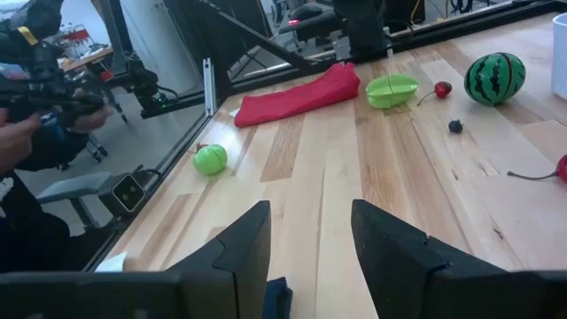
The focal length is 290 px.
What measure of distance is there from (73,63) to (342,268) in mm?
3556

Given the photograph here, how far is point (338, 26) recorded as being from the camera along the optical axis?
0.99 metres

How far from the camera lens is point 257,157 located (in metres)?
0.45

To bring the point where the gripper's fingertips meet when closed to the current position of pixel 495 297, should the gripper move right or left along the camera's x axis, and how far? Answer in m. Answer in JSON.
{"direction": "right", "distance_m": 0.021}

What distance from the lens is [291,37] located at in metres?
1.03

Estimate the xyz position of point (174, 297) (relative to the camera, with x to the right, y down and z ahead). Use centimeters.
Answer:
(-1.4, 1.7, 3.6)

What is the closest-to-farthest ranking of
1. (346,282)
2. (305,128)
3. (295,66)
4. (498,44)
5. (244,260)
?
(244,260) → (346,282) → (305,128) → (498,44) → (295,66)

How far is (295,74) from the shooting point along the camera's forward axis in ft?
2.33

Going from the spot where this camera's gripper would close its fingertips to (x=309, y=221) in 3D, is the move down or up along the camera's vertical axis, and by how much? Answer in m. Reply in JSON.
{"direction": "down", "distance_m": 0.044}

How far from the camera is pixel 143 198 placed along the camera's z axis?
42.7 centimetres

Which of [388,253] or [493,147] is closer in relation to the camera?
[388,253]

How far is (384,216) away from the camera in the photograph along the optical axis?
8.8 cm

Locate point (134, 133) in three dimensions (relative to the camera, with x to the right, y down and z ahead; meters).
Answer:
(-1.848, -0.346, 3.514)

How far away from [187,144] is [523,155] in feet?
1.72

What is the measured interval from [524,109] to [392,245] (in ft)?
1.26

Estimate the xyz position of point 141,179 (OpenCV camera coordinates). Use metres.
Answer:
(-0.221, 0.027, 0.440)

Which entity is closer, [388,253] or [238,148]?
[388,253]

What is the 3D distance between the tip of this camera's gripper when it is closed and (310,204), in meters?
0.22

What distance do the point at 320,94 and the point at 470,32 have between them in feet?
1.22

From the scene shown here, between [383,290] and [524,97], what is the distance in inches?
16.29

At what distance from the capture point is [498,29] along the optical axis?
574 mm

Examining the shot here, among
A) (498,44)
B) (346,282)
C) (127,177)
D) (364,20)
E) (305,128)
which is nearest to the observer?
(346,282)

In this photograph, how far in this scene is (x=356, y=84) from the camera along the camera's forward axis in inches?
19.64

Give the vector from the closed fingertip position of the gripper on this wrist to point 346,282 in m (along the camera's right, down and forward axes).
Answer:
(0.039, 0.079, 0.123)

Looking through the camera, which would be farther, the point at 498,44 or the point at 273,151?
the point at 498,44

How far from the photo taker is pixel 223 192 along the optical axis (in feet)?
1.29

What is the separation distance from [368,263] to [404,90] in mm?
397
